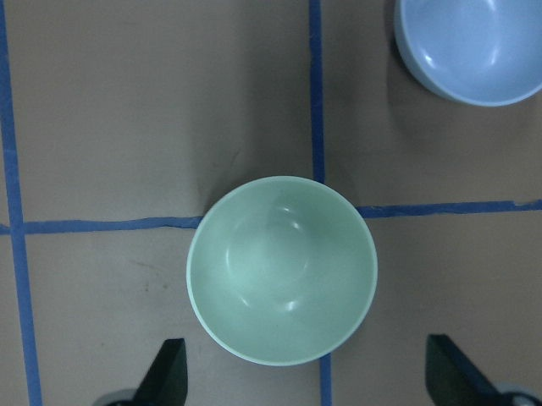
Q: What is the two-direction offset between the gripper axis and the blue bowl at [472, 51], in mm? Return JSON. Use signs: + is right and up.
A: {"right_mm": 152, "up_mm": 165}
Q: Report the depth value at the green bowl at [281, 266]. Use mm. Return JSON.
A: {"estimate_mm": 323}
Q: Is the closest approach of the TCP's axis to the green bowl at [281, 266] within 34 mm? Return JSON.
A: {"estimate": true}
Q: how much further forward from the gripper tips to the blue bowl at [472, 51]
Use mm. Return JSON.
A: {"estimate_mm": 186}
